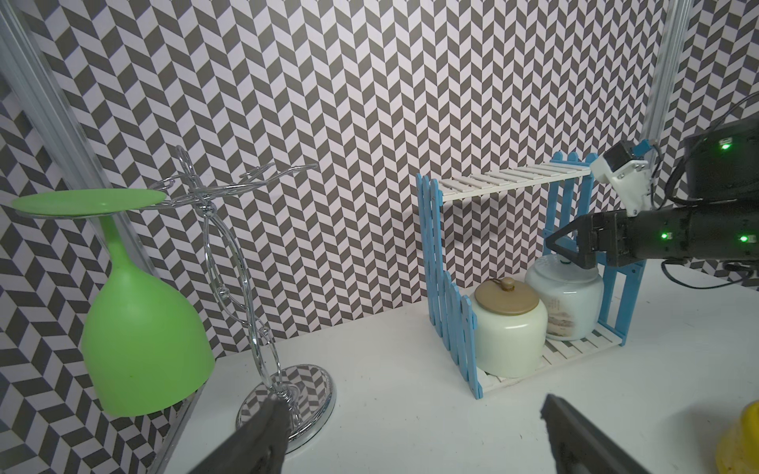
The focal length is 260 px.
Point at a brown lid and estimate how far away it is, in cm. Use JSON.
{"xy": [507, 297], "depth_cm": 41.0}
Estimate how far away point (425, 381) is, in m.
0.441
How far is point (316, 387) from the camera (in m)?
0.428
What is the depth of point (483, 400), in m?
0.403
